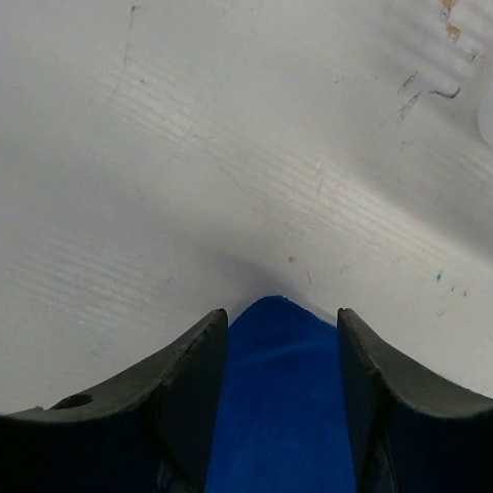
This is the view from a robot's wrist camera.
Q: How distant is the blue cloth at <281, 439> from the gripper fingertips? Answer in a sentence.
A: The gap from the gripper tips to the blue cloth at <281, 439> is around 8.7 centimetres.
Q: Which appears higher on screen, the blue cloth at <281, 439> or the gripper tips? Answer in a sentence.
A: In the frame, the gripper tips appear higher than the blue cloth at <281, 439>.
